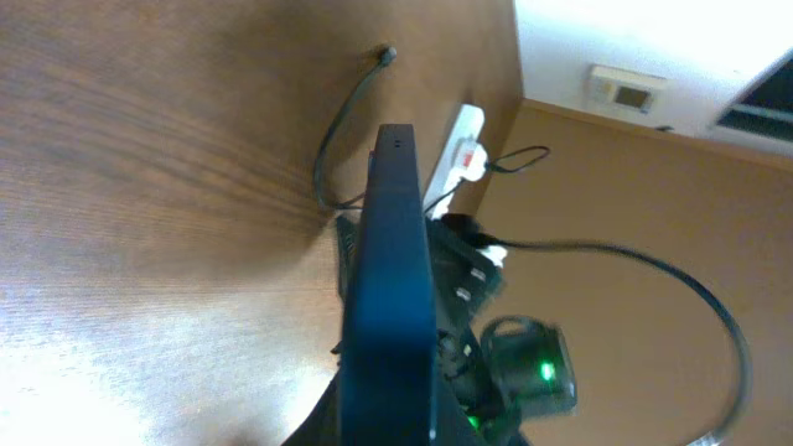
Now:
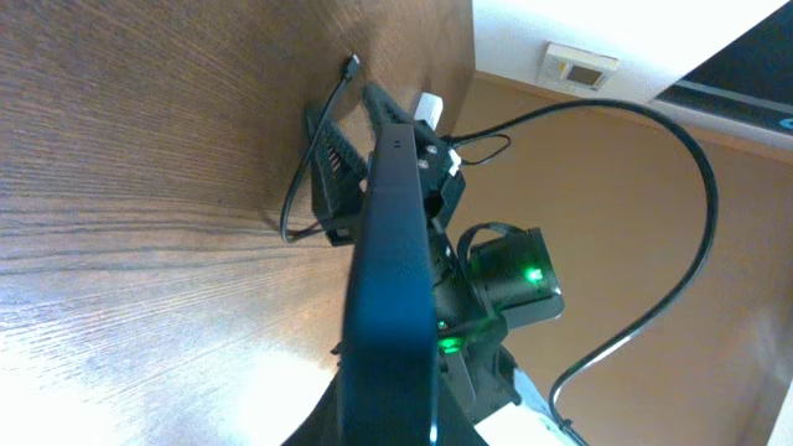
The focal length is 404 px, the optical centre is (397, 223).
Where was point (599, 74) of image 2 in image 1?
[647, 95]
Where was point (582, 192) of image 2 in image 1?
[633, 219]
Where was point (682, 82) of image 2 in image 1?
[740, 106]
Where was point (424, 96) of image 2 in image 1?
[464, 108]
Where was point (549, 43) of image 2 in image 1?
[595, 66]
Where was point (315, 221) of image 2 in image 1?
[351, 198]
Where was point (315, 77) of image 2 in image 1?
[352, 56]
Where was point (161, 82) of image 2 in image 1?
[218, 24]
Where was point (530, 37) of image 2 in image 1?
[576, 59]
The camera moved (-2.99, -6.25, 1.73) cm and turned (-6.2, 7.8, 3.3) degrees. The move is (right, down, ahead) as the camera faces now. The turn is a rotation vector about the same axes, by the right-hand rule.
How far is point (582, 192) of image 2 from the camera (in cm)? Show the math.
In image 1: (633, 219)
Lens distortion: small
With the camera's turn undone = (633, 219) rotated by (6.2, -7.8, -3.3) degrees = (564, 165)
Parallax in y = 165 − 192 = -27 px
Pixels from centre = 165 − 223 = -58 px
Depth = (focal length × move down − pixels from centre × move ahead) / parallax = (404 × (-6.25) − (-58) × 1.73) / (-27) = (-2525 − (-100.34)) / (-27) = -2424.66 / (-27) = 89.8 cm
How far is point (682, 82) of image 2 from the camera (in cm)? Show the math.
In image 1: (740, 106)
Lens distortion: small
With the camera's turn undone = (740, 106) rotated by (6.2, -7.8, -3.3) degrees = (658, 54)
Parallax in y = 54 − 82 = -28 px
Pixels from centre = 54 − 223 = -169 px
Depth = (focal length × move down − pixels from centre × move ahead) / parallax = (404 × (-6.25) − (-169) × 1.73) / (-28) = (-2525 − (-292.37)) / (-28) = -2232.63 / (-28) = 79.7 cm
